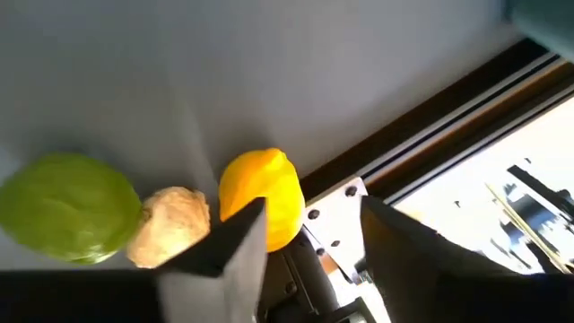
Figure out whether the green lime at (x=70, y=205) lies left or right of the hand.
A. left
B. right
A

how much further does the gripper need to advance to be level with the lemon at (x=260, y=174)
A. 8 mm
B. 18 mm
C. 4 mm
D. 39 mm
D

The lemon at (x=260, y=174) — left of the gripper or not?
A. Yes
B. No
A

